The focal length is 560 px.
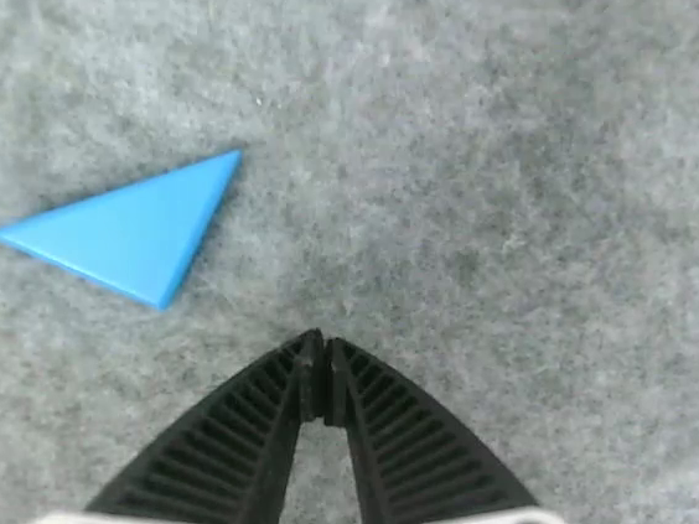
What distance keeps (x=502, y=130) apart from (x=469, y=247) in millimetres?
26

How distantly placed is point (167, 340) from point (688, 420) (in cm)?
12.0

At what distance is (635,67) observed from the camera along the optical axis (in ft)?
0.393

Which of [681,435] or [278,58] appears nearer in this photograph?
[278,58]

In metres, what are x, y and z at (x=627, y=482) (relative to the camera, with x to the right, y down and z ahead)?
(0.066, 0.052, 0.134)

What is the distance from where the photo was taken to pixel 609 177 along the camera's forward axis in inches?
4.83

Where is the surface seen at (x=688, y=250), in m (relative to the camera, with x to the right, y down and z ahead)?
(0.076, -0.003, 0.127)

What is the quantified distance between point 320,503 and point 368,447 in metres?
0.042

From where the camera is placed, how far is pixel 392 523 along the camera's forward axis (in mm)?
77

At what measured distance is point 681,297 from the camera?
128mm

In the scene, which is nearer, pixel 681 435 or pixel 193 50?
pixel 193 50

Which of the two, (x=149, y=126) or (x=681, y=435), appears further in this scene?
(x=681, y=435)

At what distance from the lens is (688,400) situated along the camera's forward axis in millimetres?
132

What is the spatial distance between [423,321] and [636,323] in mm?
49

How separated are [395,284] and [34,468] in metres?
0.085

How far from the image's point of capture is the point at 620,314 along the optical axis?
0.127 meters

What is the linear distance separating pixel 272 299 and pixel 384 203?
0.031 meters

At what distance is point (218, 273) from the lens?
11.7 cm

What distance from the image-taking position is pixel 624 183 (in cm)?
12.3

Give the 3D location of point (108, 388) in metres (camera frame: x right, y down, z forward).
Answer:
(-0.050, 0.026, 0.118)

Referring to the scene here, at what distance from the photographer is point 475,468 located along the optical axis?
86 millimetres
